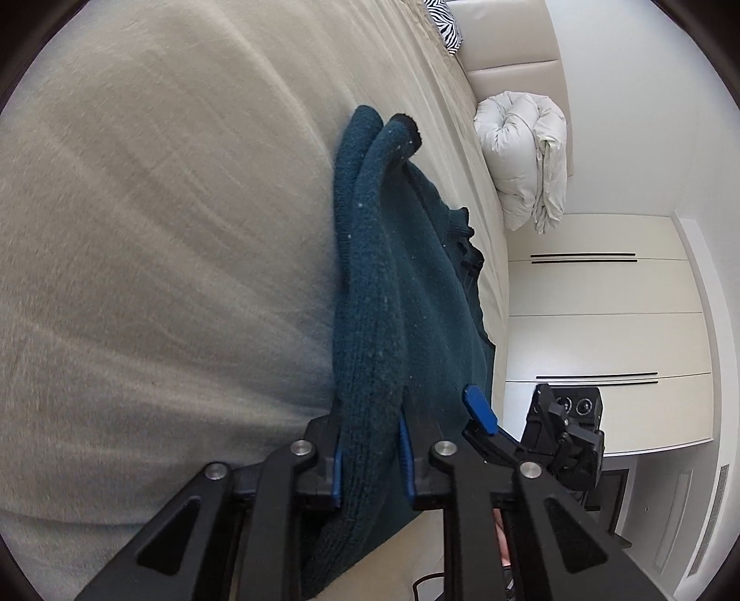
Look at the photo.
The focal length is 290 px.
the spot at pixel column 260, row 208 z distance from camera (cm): 8
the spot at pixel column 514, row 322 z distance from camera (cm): 179
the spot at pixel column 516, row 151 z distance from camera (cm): 89
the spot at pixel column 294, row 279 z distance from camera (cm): 9
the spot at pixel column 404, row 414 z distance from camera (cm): 10
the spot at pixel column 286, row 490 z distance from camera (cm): 6
